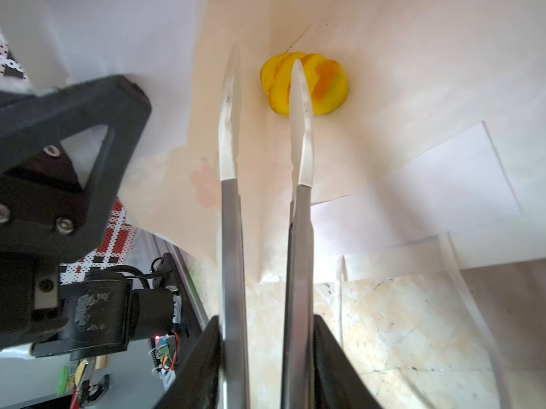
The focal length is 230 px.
In this picture, how far from the camera is the spot at pixel 41,239?
[A] 5 inches
[B] 3 inches
B
Please estimate how far the spot at pixel 527,303 lies from the spot at pixel 141,320.
[A] 14 inches
[B] 8 inches
A
How far into the scene is the spot at pixel 158,51, counting from the camera?
[A] 3 inches
[B] 5 inches
A
